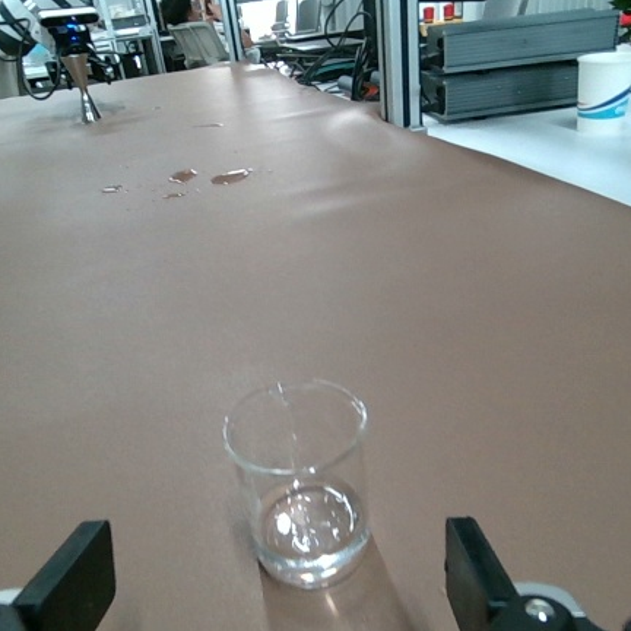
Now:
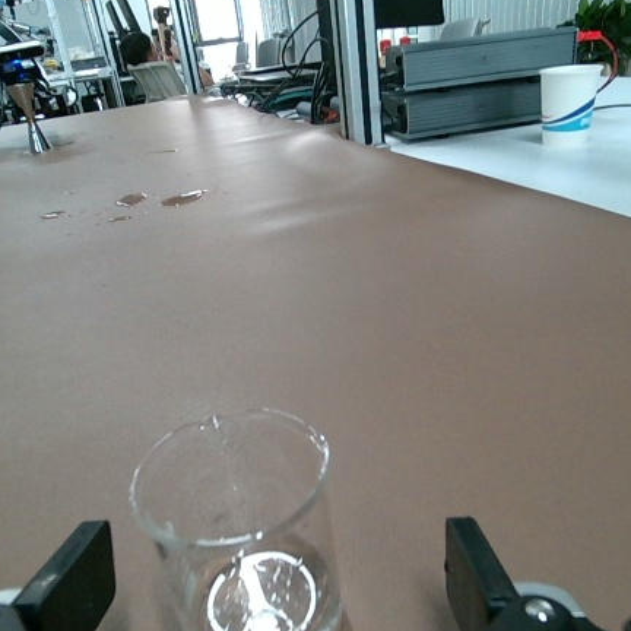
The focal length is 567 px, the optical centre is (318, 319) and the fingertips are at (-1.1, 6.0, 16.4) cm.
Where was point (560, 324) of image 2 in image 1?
[570, 317]
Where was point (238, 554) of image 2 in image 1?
[292, 489]
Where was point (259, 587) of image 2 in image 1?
[305, 514]
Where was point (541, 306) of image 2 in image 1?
[555, 298]
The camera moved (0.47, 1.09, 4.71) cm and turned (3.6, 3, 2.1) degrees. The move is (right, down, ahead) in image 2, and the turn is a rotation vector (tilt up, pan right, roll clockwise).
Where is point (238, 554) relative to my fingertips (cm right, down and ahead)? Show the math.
In image 1: (292, 489)
Lens distortion: small
Without the rotation = (292, 489) rotated by (-3.6, -3, -2.1) degrees = (268, 531)
Shift in x = 268 - 238 = 30 px
Pixels from centre = 268 - 318 = -50 px
Depth = (focal length * move right - pixels from centre * move ahead) / shift = (567 * 0.47 - (-50) * 4.71) / 30 = (266.49 - (-235.5)) / 30 = 501.99 / 30 = 16.7 cm
Right of the camera = (x - centre x) * depth / focal length = (238 - 318) * 16.7 / 567 = -2.4 cm
Down from the camera = (y - centre y) * depth / focal length = (554 - 319) * 16.7 / 567 = 6.9 cm
Offset = (right, down, depth) - fingertips = (-2.4, 6.9, 16.7) - (-1.1, 6.0, 16.4) = (-1.3, 0.9, 0.3) cm
Between the fingers? maybe
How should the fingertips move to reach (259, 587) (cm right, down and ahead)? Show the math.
In image 1: (305, 514)
Lens distortion: small
Without the rotation = (305, 514) rotated by (-3.6, -3, -2.1) degrees = (283, 556)
Shift in y = 556 - 587 = -31 px
Pixels from centre = 556 - 319 = 237 px
Depth = (focal length * move down - pixels from centre * move ahead) / shift = (567 * 1.09 - 237 * 4.71) / (-31) = (618.03 - 1116.27) / (-31) = -498.24 / (-31) = 16.1 cm
Right of the camera = (x - centre x) * depth / focal length = (259 - 318) * 16.1 / 567 = -1.7 cm
Down from the camera = (y - centre y) * depth / focal length = (587 - 319) * 16.1 / 567 = 7.6 cm
Offset = (right, down, depth) - fingertips = (-1.7, 7.6, 16.1) - (-1.1, 6.0, 16.4) = (-0.6, 1.6, -0.3) cm
Between the fingers? maybe
